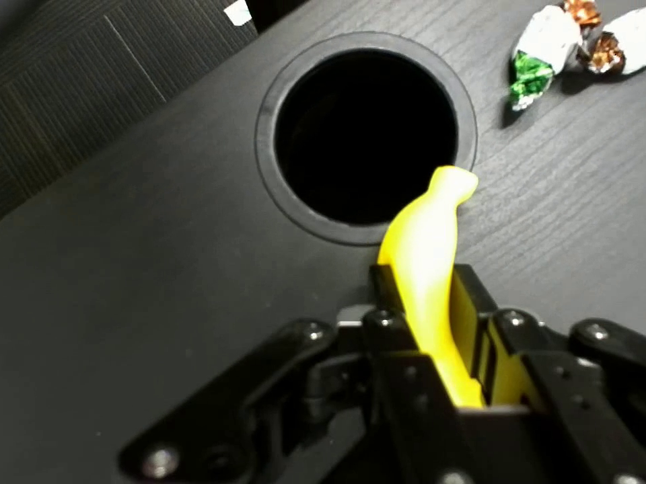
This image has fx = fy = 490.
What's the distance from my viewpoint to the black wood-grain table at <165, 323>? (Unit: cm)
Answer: ~19.6 centimetres
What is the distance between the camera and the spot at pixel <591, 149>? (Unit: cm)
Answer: ~19.5 centimetres
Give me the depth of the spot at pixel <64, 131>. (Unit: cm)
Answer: ~103.0 centimetres
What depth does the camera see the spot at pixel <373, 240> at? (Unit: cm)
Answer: ~19.5 centimetres
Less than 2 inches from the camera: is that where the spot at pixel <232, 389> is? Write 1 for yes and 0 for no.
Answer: 0
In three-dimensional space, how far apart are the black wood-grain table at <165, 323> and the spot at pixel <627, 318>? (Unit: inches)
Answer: ~7.0 inches
